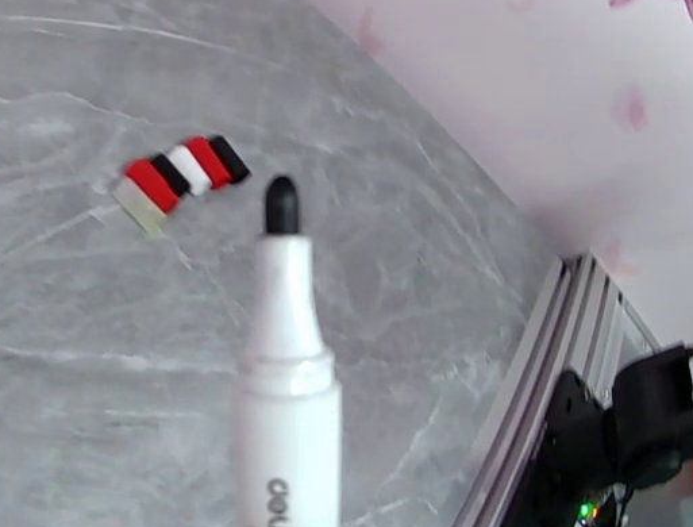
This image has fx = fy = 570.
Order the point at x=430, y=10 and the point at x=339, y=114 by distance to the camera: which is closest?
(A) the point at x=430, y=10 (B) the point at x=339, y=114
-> (B) the point at x=339, y=114
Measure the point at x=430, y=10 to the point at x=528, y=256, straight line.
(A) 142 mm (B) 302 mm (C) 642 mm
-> (B) 302 mm
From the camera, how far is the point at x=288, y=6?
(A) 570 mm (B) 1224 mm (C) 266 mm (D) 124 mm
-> (A) 570 mm
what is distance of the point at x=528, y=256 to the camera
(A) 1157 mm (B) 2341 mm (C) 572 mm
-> (C) 572 mm
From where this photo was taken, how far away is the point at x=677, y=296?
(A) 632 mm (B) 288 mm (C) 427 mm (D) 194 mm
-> (A) 632 mm
